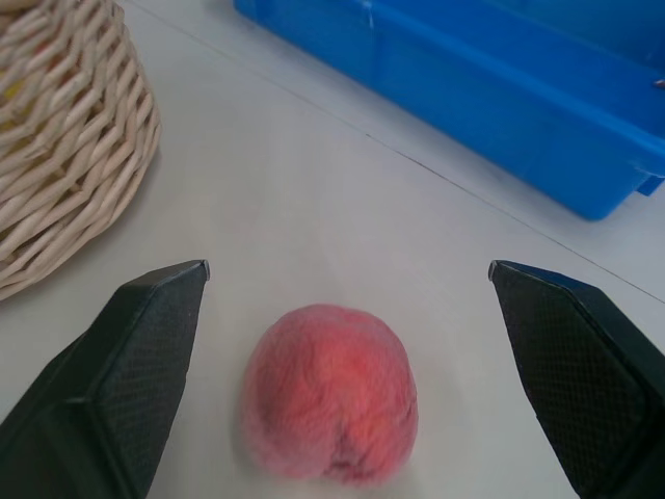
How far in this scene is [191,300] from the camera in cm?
9.1

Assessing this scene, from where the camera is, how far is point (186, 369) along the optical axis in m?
0.086

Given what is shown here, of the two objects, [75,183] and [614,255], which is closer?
[75,183]

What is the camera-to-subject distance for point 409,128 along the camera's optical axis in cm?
28.2

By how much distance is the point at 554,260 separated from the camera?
23.0 centimetres

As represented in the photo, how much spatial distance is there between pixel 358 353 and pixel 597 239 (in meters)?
0.196

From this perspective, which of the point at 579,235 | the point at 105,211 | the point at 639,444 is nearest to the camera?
the point at 639,444

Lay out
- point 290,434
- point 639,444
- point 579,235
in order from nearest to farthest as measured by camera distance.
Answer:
point 639,444, point 290,434, point 579,235

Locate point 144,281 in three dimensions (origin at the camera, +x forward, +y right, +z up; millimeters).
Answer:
(78, -34, -6)

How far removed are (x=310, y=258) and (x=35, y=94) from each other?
5.16 inches

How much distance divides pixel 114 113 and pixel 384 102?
185 millimetres

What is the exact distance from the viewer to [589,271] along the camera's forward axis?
0.744 feet

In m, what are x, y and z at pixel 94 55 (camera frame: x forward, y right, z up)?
(0.161, -0.092, 0.076)

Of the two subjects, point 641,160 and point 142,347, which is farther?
point 641,160

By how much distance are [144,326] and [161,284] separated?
0.035 ft

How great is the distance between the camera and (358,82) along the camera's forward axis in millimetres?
303

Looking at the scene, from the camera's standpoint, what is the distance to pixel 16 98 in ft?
0.437

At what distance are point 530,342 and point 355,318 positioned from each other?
6.3 centimetres

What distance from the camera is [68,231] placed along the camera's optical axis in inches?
6.49

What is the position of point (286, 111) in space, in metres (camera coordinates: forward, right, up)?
(0.299, -0.030, 0.099)

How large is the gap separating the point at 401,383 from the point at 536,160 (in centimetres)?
17.8

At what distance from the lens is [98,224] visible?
0.579 feet
